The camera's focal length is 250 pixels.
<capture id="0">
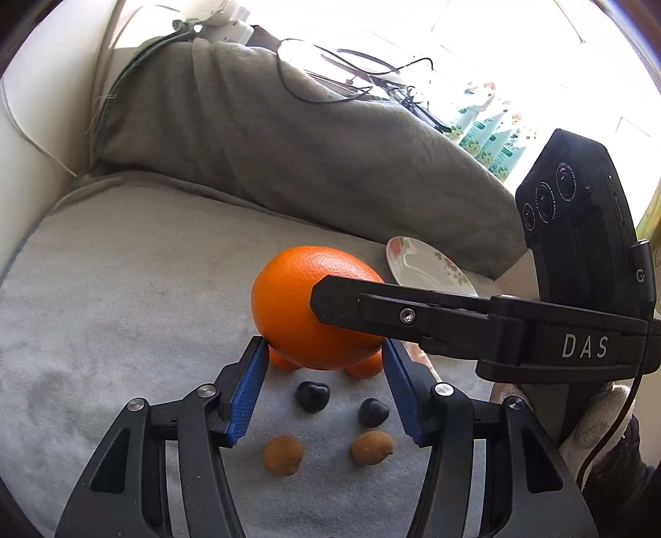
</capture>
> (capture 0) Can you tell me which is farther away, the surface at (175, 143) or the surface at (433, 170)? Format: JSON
{"estimate": "surface at (433, 170)"}
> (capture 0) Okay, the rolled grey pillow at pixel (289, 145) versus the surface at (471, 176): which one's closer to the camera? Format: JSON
{"estimate": "rolled grey pillow at pixel (289, 145)"}
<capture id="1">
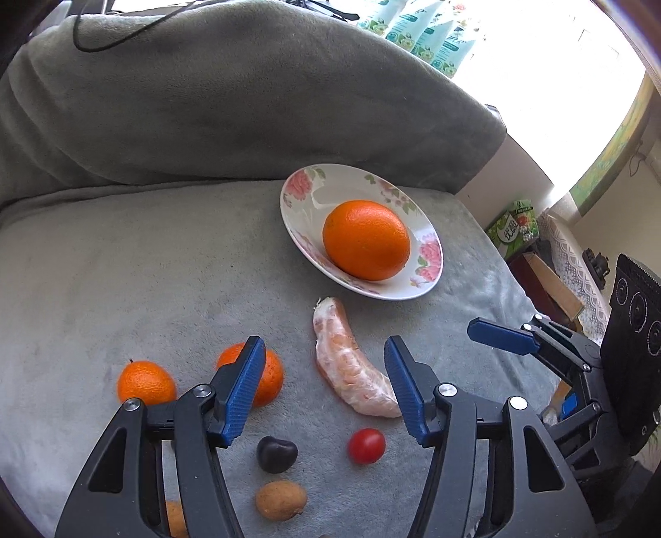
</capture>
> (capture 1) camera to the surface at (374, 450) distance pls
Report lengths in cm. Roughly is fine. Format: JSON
{"estimate_cm": 13}
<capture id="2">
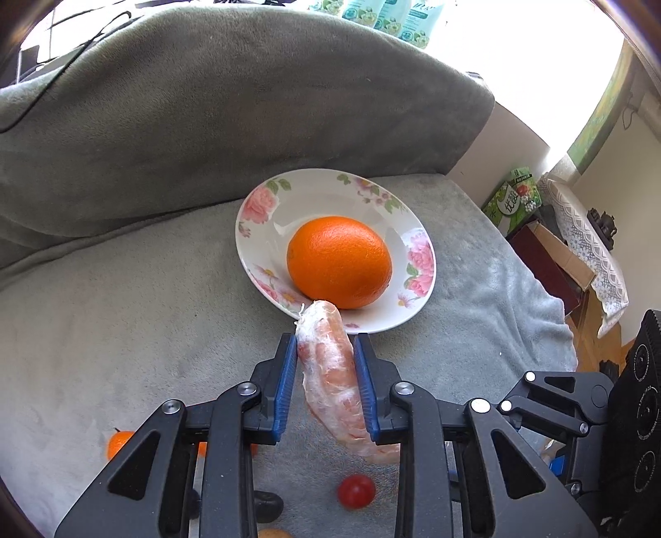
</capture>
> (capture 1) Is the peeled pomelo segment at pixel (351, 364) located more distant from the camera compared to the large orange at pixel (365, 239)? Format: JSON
{"estimate": false}
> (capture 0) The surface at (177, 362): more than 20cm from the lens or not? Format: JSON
{"estimate": false}
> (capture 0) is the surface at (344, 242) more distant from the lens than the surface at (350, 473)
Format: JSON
{"estimate": true}
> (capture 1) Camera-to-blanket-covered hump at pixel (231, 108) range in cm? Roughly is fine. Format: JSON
{"estimate_cm": 17}
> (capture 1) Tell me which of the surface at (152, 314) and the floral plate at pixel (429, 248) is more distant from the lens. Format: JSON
{"estimate": "floral plate at pixel (429, 248)"}
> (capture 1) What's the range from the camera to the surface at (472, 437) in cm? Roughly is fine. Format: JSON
{"estimate_cm": 5}
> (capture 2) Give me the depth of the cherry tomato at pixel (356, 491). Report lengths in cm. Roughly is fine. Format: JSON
{"estimate_cm": 11}
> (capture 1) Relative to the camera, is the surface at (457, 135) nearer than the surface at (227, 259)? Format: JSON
{"estimate": false}
